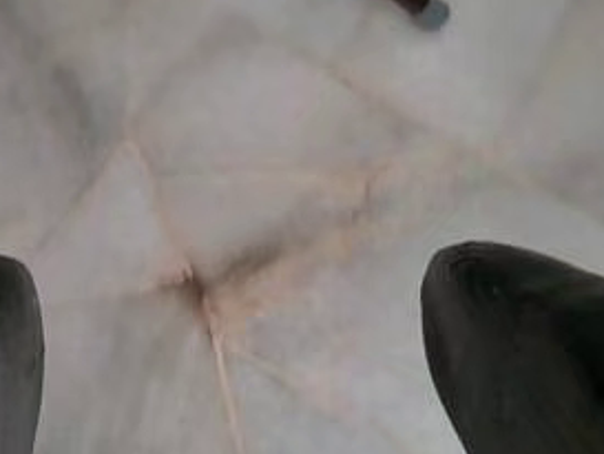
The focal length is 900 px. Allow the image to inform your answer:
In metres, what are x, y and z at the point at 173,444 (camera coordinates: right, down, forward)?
(-0.096, 0.162, 0.658)

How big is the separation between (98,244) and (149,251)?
4.2 cm

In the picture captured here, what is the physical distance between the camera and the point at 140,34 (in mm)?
769

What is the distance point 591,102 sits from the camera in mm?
772

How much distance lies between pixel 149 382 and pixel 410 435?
19.5 centimetres

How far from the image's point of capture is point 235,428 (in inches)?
26.13

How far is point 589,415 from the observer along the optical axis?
2.83 inches

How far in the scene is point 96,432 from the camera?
2.157ft

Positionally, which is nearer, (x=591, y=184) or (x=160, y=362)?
(x=160, y=362)

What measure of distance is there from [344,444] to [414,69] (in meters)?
0.311

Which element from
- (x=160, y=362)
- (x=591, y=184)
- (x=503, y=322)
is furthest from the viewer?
(x=591, y=184)

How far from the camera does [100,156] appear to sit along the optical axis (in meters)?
0.729

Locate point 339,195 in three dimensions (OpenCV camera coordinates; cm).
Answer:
(2.7, -2.3, 72.5)

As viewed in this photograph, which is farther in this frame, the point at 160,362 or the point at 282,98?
the point at 282,98

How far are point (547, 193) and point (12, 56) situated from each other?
459 mm

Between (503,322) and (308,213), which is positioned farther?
(308,213)

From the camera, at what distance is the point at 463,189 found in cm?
73.3

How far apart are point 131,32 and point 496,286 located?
721 millimetres

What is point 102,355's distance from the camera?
0.675 m

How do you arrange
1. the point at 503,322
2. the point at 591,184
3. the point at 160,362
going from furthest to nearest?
the point at 591,184 > the point at 160,362 > the point at 503,322

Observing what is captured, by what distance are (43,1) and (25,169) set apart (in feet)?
0.545

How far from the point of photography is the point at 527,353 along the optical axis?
0.082 m

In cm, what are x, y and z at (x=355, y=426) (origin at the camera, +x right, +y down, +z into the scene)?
(3.6, 14.7, 66.9)
